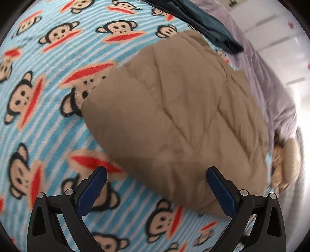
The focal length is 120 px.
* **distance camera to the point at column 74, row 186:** 102 millimeters
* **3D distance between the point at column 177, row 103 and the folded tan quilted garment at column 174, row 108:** 6 millimeters
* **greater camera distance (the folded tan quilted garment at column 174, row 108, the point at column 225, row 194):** the folded tan quilted garment at column 174, row 108
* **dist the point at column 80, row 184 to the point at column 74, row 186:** 50 millimeters
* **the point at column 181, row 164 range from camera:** 105 millimeters
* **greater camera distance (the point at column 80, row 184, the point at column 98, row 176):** the point at column 98, row 176
